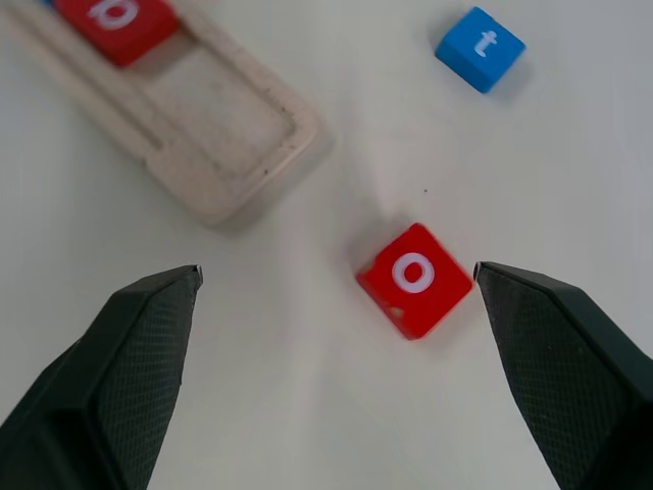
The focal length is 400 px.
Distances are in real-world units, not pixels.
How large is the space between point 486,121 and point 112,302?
183 mm

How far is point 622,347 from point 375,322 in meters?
0.102

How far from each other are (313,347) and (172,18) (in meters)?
0.159

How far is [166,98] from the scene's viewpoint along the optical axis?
0.174 m

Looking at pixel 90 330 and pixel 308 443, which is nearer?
pixel 90 330

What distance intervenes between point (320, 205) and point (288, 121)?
1.57 inches

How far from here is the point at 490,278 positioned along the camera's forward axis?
0.327 ft

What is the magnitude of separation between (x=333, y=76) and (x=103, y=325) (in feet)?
0.516

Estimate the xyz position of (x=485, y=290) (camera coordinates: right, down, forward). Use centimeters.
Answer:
(4.3, 1.2, 10.4)

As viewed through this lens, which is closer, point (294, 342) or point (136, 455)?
point (136, 455)

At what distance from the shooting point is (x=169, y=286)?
84 millimetres

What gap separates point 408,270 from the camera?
15.4 centimetres

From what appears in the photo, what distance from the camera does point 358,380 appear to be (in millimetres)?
153

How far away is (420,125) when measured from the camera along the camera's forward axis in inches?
7.38

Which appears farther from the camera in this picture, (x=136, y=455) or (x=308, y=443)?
(x=308, y=443)

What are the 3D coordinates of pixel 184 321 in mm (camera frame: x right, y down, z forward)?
(-32, 18, 94)

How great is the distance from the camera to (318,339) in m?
0.156

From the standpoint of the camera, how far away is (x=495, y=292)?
0.097m

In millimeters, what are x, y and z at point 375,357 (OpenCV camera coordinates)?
(22, 44, 156)

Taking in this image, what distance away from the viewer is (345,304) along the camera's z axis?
161 mm
